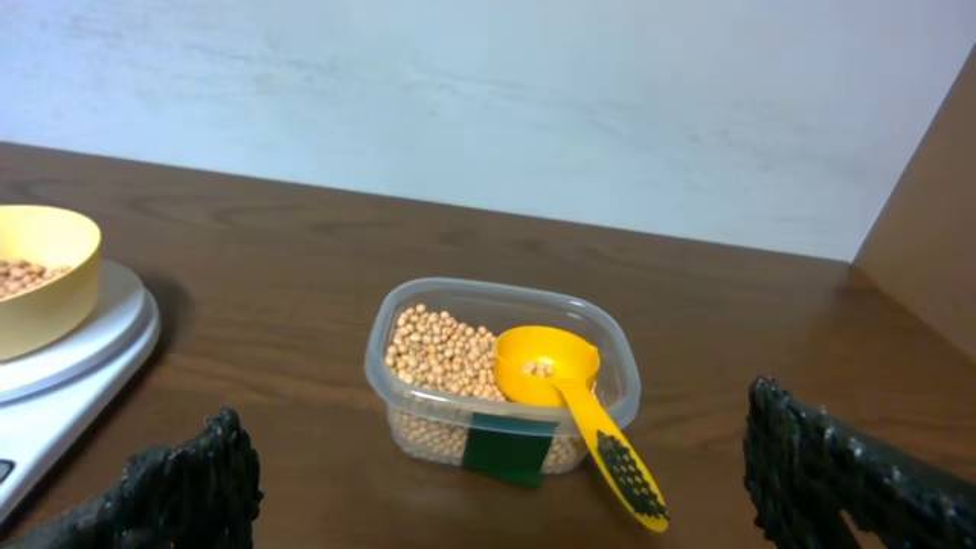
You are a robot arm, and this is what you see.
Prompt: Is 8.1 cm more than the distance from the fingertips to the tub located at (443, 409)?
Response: Nope

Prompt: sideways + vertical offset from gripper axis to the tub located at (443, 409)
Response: Left: 2.1 cm / down: 9.7 cm

